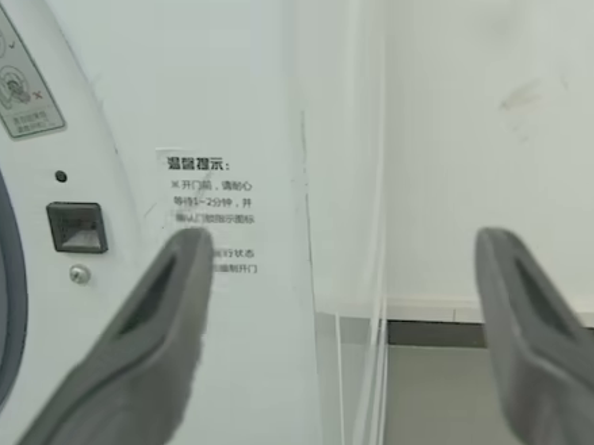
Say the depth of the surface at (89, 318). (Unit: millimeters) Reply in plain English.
305 millimetres, roughly.
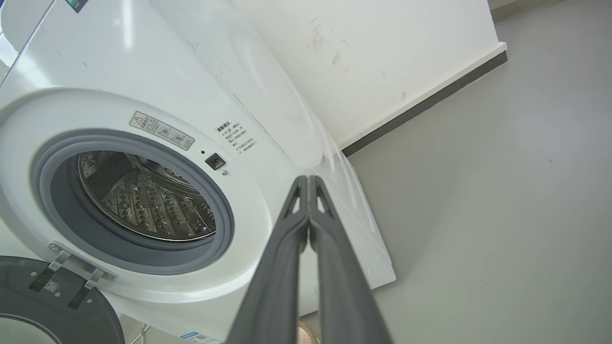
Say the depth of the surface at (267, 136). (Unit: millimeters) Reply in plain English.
324 millimetres, roughly.
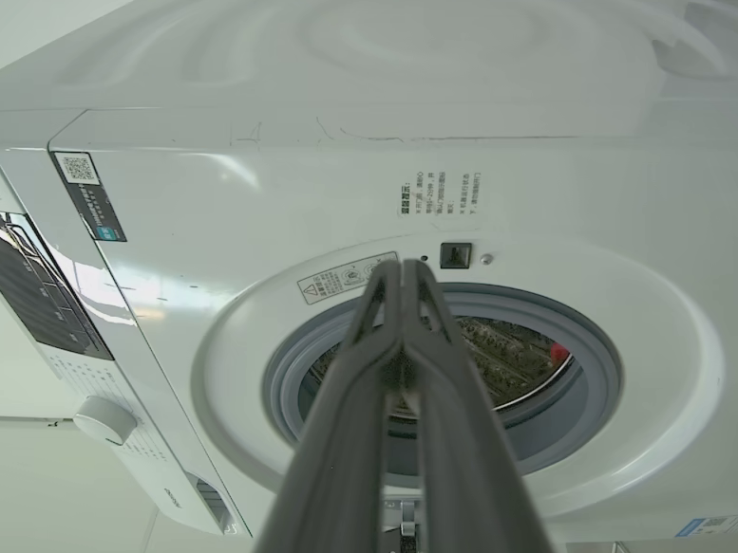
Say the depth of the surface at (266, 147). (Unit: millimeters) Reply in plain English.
269 millimetres, roughly.
